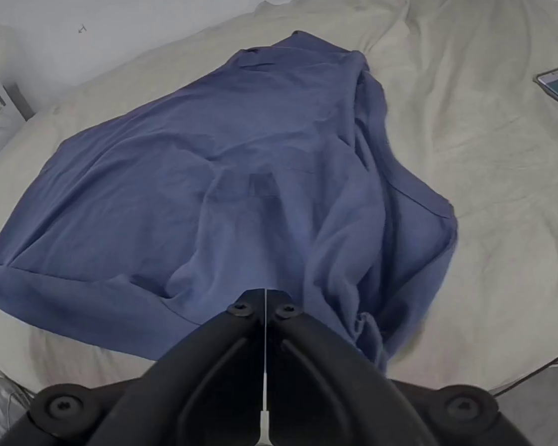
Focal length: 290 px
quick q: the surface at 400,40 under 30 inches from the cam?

yes

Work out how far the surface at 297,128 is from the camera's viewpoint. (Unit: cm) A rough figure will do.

30 centimetres

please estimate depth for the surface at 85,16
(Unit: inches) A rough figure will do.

33 inches

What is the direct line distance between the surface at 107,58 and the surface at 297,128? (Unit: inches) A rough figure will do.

51 inches

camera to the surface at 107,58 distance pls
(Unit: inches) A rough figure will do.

41 inches

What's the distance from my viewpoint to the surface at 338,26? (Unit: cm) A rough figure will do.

47 centimetres

